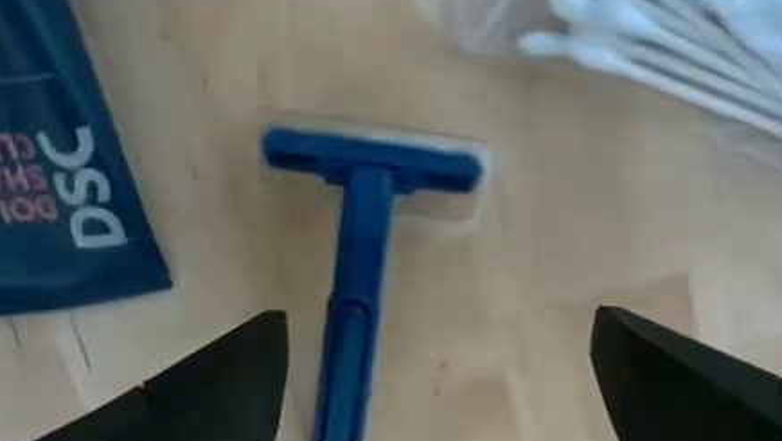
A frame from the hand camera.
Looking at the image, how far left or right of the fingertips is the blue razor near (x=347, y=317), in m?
left by 0.020

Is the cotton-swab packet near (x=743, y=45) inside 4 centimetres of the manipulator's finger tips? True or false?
False.

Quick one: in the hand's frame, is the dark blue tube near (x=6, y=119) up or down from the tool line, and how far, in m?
up by 0.040

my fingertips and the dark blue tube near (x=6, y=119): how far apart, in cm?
8.9

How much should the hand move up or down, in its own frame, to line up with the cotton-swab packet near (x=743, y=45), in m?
up by 0.052

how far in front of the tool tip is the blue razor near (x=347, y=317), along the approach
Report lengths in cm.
0.5

